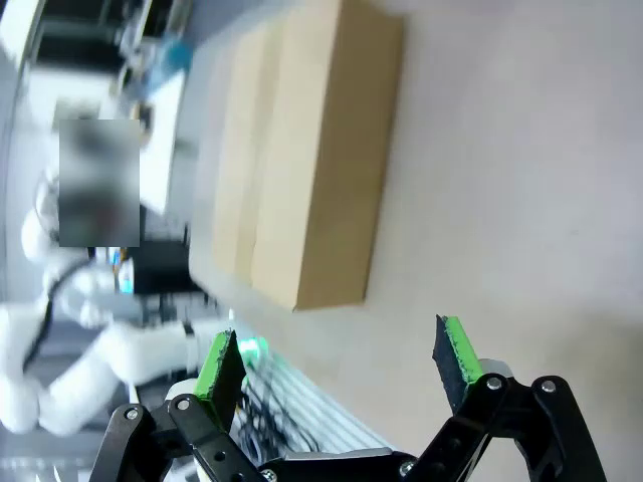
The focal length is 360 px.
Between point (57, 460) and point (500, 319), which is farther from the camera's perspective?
point (57, 460)

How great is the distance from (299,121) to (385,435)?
0.388 meters

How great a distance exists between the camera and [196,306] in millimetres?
3133

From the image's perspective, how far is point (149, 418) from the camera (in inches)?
3.90

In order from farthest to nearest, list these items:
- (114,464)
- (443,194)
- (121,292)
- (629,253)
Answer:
(121,292) > (443,194) > (629,253) > (114,464)

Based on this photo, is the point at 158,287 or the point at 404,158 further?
the point at 158,287

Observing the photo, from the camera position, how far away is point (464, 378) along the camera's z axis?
10.3cm

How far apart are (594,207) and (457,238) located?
140mm

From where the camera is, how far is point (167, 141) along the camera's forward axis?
144.0 centimetres

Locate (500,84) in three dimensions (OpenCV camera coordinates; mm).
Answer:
(171, -157, 298)

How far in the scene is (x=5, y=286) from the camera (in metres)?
4.098

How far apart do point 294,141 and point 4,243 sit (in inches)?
232.34

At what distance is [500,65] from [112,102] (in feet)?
18.965

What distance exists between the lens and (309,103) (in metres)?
0.366

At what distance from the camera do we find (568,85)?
0.245 m

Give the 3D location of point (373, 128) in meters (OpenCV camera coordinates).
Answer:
(0.057, -0.135, 0.391)

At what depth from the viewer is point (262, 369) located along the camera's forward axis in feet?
2.960

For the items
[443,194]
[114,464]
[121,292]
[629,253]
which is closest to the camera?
[114,464]

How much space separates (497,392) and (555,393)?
0.018 metres

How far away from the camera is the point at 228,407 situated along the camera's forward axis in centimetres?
11.9

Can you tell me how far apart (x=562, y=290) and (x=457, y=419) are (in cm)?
24.2

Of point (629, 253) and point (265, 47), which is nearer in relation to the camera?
point (629, 253)

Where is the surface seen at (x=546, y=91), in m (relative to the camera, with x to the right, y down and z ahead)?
(0.199, -0.140, 0.263)
